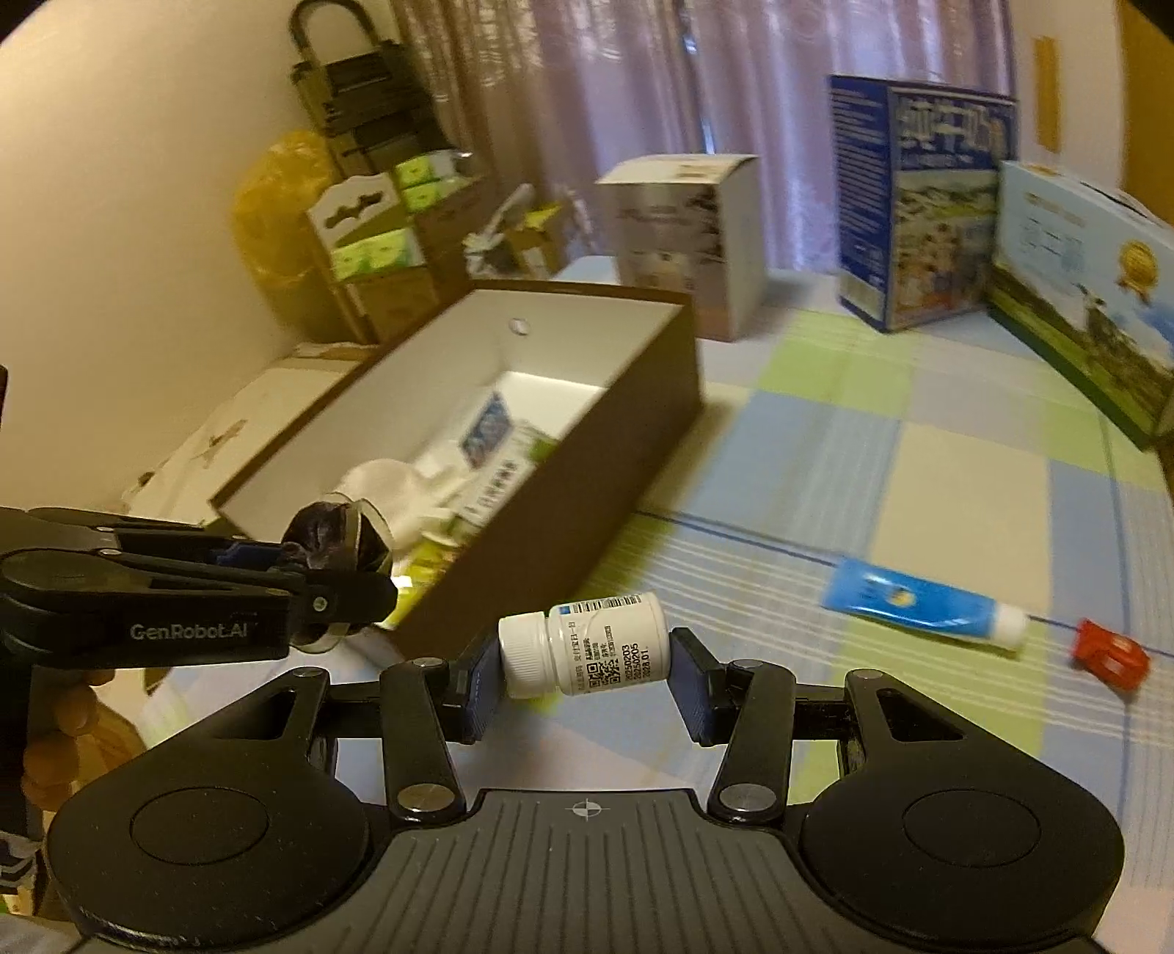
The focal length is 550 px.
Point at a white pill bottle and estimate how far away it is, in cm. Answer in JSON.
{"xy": [593, 643], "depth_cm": 13.0}
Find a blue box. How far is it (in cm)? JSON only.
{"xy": [919, 150], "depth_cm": 37.0}
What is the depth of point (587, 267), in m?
0.769
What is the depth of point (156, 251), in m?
1.080
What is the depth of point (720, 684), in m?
0.098
